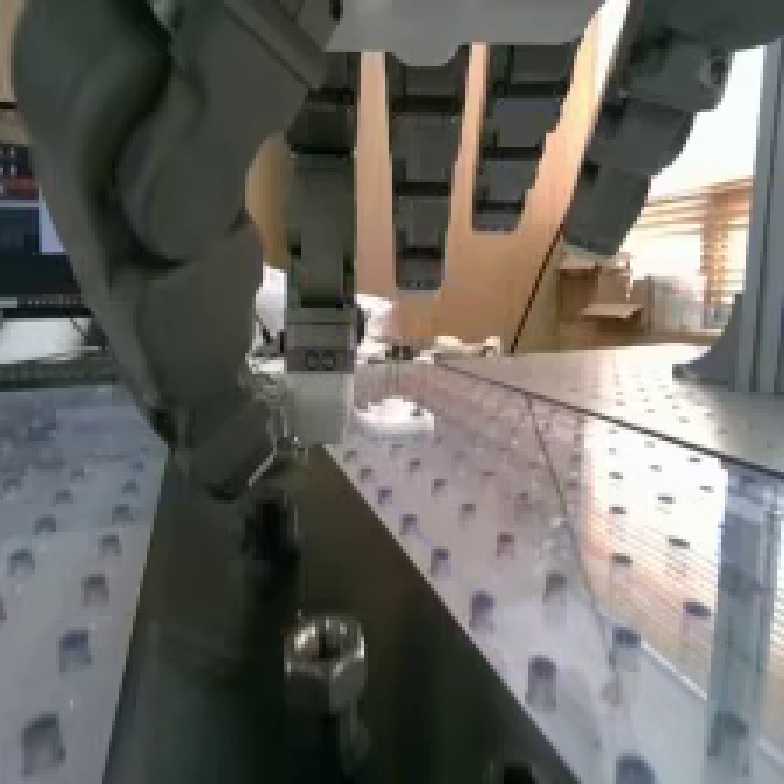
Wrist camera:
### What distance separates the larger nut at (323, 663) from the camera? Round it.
around 7 cm

